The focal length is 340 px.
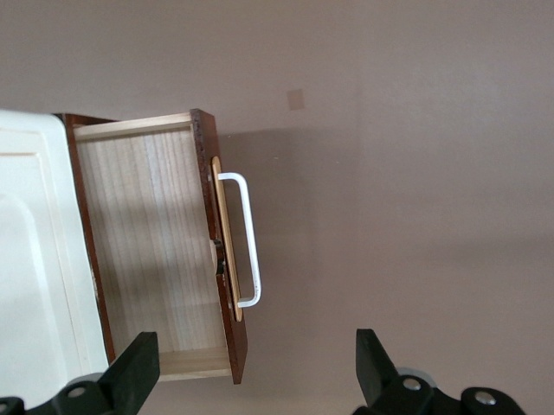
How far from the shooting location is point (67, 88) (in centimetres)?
53.1

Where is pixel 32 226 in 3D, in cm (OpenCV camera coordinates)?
(-22.1, 1.2, 29.8)

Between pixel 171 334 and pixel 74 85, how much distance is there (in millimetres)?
416

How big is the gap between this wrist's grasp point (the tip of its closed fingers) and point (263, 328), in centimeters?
45.8

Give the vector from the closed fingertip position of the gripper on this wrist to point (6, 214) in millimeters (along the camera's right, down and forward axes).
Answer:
(-211, -50, 109)

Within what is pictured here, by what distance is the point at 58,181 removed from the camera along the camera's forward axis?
0.338 meters

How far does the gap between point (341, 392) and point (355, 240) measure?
0.286m

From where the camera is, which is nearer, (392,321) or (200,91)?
(200,91)

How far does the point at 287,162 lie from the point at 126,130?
0.794 feet

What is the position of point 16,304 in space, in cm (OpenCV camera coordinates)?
(-21.9, 7.7, 27.8)

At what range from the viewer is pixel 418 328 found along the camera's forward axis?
578 millimetres

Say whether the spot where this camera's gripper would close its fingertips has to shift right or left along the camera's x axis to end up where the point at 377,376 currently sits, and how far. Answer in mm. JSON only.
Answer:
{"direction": "right", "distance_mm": 46}

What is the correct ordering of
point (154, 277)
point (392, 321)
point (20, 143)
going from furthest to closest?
point (392, 321) > point (154, 277) > point (20, 143)

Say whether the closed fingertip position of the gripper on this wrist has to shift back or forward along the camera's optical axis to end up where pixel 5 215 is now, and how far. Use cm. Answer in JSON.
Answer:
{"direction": "forward", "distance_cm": 10.8}

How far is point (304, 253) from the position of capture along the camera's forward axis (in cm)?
55.8

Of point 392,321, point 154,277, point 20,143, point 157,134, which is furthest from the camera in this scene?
point 392,321

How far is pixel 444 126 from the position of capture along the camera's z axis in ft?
1.662

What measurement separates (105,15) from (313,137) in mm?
368

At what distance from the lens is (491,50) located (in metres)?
0.480

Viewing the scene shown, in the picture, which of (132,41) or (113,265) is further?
(132,41)

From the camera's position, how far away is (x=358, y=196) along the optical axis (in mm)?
535

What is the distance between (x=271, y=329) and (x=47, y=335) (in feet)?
1.185

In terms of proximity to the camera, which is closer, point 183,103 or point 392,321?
point 183,103

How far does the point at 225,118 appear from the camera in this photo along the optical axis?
52.7cm

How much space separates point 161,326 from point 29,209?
9.47 inches

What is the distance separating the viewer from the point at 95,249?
1.401ft

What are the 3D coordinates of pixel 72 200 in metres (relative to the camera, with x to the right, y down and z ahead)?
(-0.225, -0.013, 0.363)
